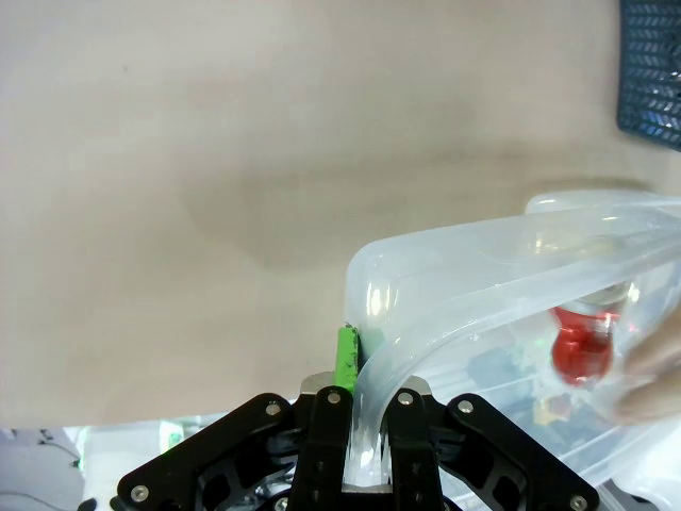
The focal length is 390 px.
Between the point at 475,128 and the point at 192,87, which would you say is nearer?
the point at 192,87

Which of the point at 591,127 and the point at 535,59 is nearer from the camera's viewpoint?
the point at 535,59

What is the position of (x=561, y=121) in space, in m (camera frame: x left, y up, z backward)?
(-0.242, 0.153, -0.356)

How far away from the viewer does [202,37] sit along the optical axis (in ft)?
0.78

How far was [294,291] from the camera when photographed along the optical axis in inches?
13.57

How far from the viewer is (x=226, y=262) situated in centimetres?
31.4

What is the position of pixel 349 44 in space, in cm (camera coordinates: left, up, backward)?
(-0.7, 17.0, -27.0)

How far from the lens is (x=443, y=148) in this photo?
330mm

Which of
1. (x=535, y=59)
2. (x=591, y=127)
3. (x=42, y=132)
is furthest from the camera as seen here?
(x=591, y=127)

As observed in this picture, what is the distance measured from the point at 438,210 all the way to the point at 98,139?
30.3cm

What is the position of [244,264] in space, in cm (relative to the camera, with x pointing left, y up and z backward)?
(8.2, -0.3, -32.0)

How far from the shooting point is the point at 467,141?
334 mm

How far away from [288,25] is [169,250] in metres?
0.20

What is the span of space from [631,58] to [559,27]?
11.8cm

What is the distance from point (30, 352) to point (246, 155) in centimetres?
29.1

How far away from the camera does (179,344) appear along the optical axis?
0.33 meters

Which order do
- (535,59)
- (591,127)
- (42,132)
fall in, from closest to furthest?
(42,132), (535,59), (591,127)

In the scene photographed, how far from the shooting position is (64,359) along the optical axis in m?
0.30

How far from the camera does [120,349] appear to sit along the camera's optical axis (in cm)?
31.5

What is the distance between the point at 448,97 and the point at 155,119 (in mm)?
244

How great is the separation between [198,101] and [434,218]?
234 millimetres

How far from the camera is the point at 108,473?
391 millimetres

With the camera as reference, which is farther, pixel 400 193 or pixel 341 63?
pixel 400 193
